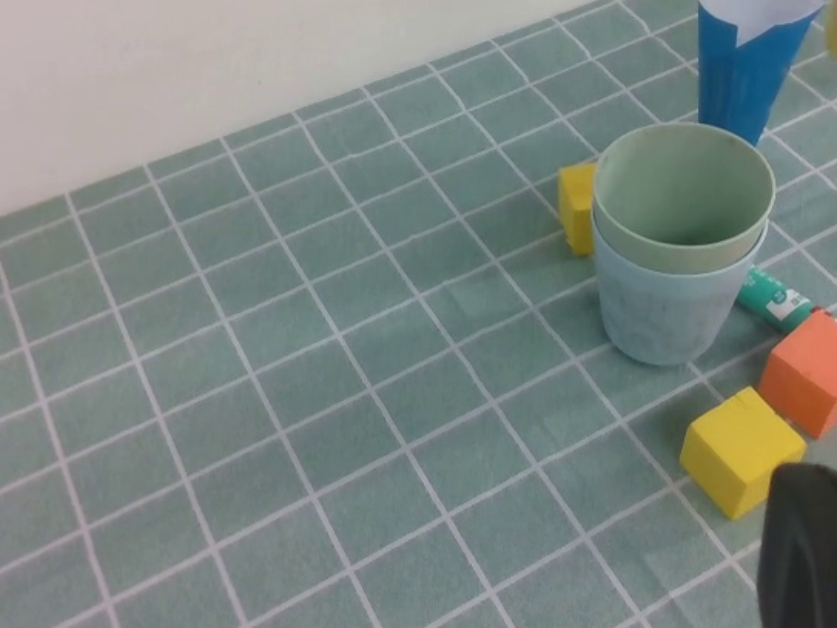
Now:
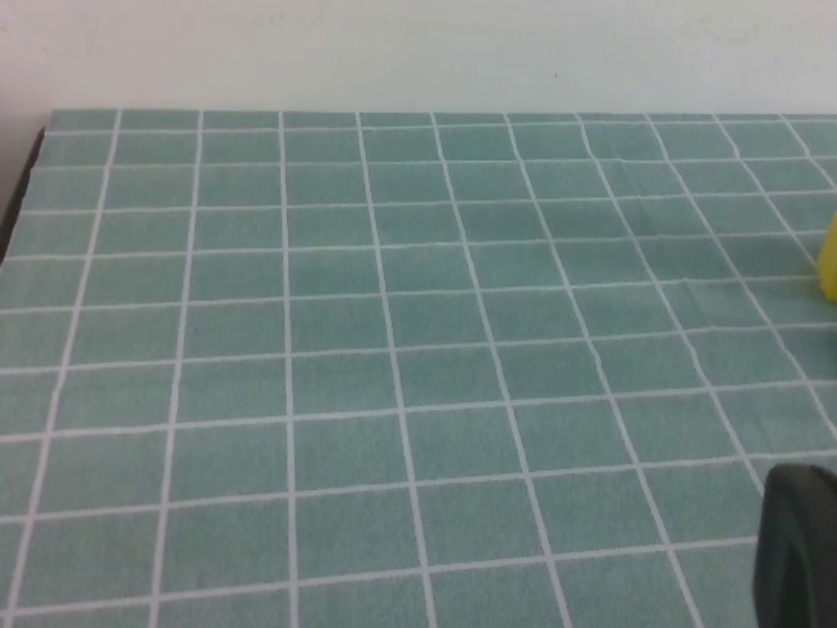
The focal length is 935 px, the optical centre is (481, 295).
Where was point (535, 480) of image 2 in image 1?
[358, 573]
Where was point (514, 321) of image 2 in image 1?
[296, 397]
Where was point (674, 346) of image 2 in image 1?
[450, 366]
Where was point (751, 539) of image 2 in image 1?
[559, 552]
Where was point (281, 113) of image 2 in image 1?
out of view
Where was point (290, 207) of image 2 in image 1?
[32, 345]
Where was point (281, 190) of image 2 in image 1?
[16, 327]
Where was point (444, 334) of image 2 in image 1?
[232, 440]
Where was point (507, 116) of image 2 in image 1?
[225, 141]
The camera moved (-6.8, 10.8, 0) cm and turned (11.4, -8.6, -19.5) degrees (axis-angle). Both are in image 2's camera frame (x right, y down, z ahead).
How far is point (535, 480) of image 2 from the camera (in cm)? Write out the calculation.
Match in image 1: (358, 573)
Lens distortion: small
With the camera's turn undone = (358, 573) rotated by (-11.4, 8.6, 19.5) degrees = (369, 742)
Parallax in y = 742 − 480 = 262 px
Pixels from centre = 742 − 295 = 447 px
Depth = (focal length × move down − pixels from centre × move ahead) / parallax = (935 × 10.8 − 447 × 0) / 262 = (10098 − 0) / 262 = 10098 / 262 = 38.5 cm
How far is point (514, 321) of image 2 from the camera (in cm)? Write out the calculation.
Match in image 1: (296, 397)
Lens distortion: small
With the camera's turn undone = (296, 397) rotated by (-11.4, 8.6, 19.5) degrees = (377, 538)
Parallax in y = 538 − 321 = 217 px
Pixels from centre = 538 − 295 = 243 px
Depth = (focal length × move down − pixels from centre × move ahead) / parallax = (935 × 10.8 − 243 × 0) / 217 = (10098 − 0) / 217 = 10098 / 217 = 46.5 cm
